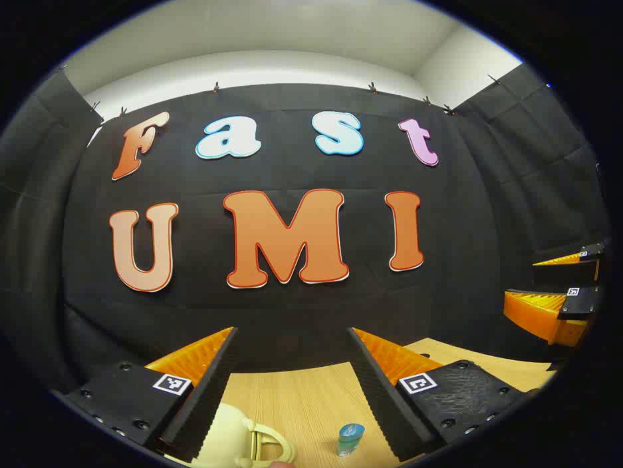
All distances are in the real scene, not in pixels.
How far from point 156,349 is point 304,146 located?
0.979 metres

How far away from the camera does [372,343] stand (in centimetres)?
11.3

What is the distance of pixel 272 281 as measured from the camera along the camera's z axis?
61.0 centimetres

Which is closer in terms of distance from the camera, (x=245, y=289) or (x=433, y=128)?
(x=245, y=289)

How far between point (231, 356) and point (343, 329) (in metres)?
0.616

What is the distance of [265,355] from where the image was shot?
59.0cm

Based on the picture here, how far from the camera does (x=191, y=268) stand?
1.851 feet

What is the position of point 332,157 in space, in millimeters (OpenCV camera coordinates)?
(75, -289, 668)

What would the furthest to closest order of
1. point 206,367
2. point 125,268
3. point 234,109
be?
point 234,109 > point 125,268 > point 206,367

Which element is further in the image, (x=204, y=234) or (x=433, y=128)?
(x=433, y=128)

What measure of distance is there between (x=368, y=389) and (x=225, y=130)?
0.805 metres

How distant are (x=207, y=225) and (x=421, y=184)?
771 mm

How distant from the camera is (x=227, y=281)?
58.1 cm

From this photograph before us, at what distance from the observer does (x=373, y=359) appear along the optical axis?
0.299 feet

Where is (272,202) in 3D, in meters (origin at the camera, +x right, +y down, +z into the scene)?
(-0.117, -0.107, 0.626)

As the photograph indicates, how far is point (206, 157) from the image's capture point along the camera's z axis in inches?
23.45

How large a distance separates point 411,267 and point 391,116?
684 millimetres

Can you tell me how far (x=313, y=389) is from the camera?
52.9 cm

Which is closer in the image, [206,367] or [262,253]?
[206,367]

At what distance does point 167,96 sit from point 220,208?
0.714 metres

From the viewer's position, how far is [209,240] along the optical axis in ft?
1.907

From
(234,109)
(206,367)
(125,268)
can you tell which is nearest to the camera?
(206,367)

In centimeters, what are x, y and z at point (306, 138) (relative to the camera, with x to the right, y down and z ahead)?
(-0.9, -36.9, 65.7)
